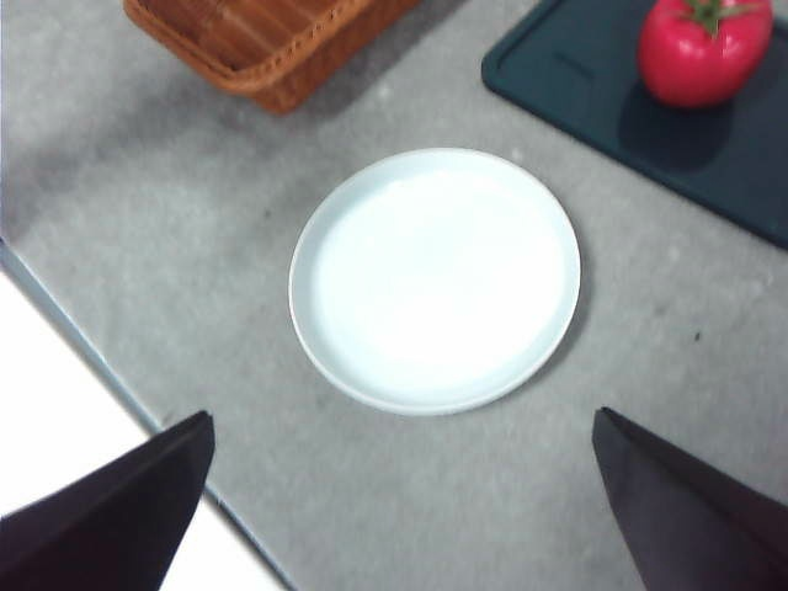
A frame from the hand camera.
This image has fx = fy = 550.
1. How far back from the lens is the tomato near (702, 48)?
(A) 132.7 cm
(B) 66.6 cm
(C) 264.1 cm
(D) 33.5 cm
D
2. By how much, and which way, is the white plate near (436, 267) off to the side of the gripper?
(A) right 2.1 cm
(B) left 2.1 cm
A
3. For the fingers to point straight at the dark tray near (564, 64), how much horizontal and vertical travel is needed?
(A) right 12.2 cm; up 8.1 cm
(B) left 12.2 cm; down 8.1 cm
(C) right 12.2 cm; down 8.1 cm
(D) left 12.2 cm; up 8.1 cm
A
4. In the gripper's own frame, what is the left/right and up/down move toward the tomato near (702, 48)?
(A) left 17.9 cm; down 8.9 cm
(B) left 17.9 cm; up 8.9 cm
(C) right 17.9 cm; up 8.9 cm
(D) right 17.9 cm; down 8.9 cm
C
